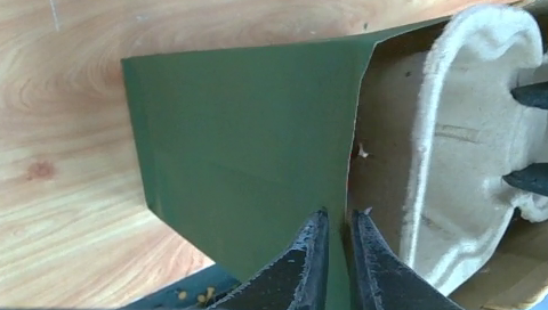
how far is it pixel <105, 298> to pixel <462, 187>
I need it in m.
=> 0.284
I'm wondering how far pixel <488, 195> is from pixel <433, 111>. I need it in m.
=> 0.093
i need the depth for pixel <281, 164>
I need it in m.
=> 0.175
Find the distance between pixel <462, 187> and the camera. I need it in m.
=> 0.203
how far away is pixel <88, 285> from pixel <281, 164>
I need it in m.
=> 0.257
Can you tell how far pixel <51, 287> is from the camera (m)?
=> 0.364
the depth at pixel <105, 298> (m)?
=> 0.380
